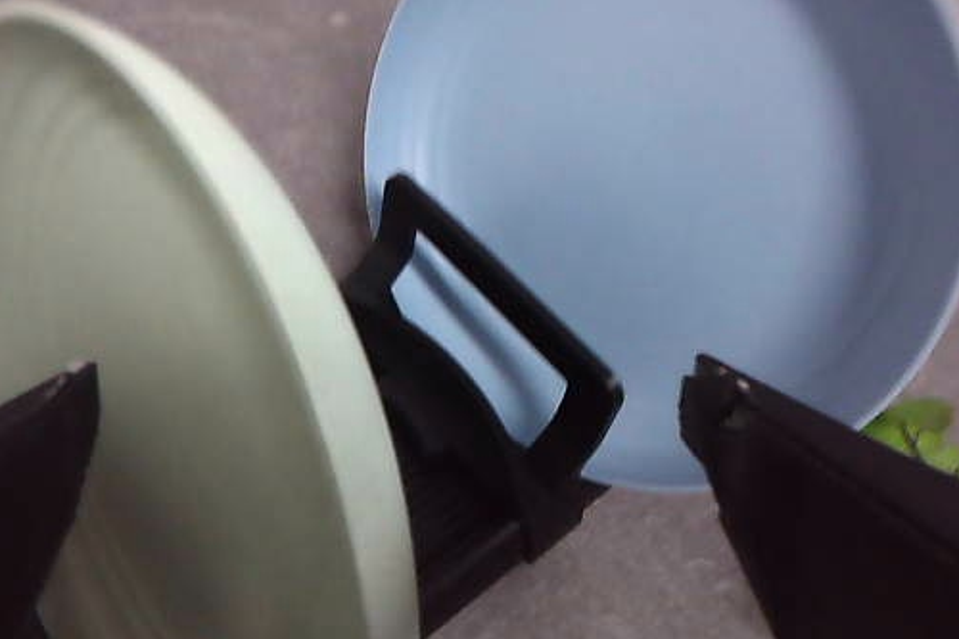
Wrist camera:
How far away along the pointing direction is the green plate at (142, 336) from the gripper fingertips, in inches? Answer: 2.5in
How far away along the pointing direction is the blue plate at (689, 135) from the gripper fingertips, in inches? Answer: 6.2in
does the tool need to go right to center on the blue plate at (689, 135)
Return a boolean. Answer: true
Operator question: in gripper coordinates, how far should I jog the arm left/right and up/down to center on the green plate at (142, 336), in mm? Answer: left 56mm; down 21mm
